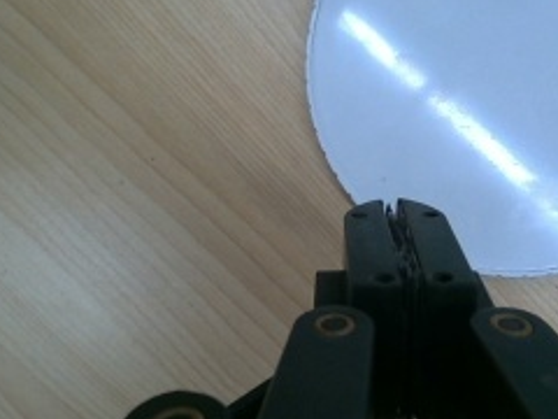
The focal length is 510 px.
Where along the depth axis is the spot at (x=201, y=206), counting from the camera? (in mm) 232
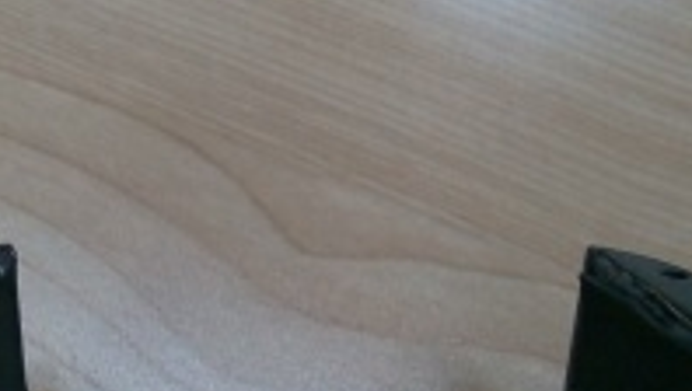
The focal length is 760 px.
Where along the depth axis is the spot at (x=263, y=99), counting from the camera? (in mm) 140
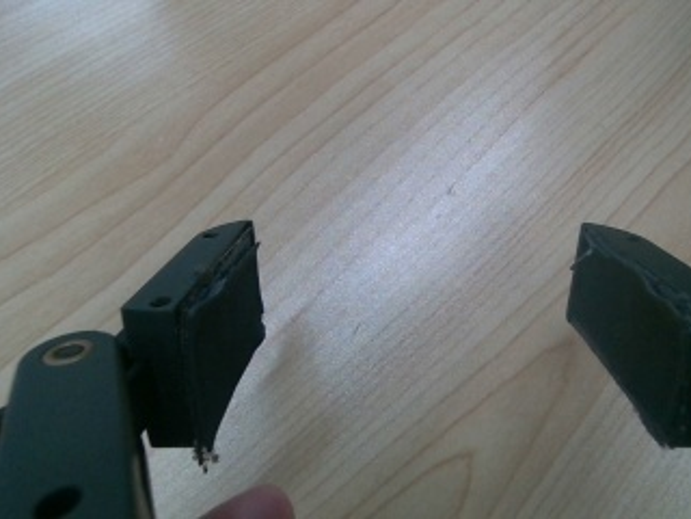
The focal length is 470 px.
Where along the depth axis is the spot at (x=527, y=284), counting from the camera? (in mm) 128
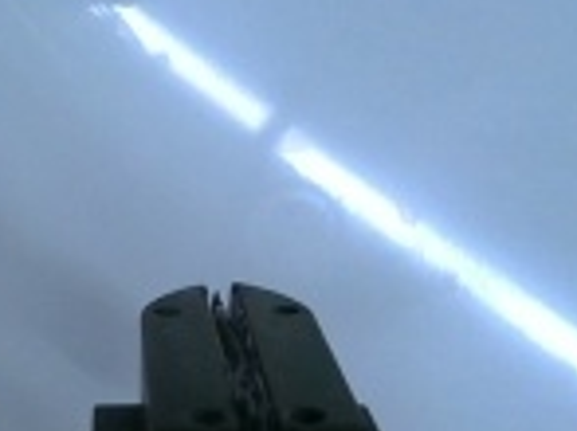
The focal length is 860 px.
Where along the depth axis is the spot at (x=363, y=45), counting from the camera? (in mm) 198
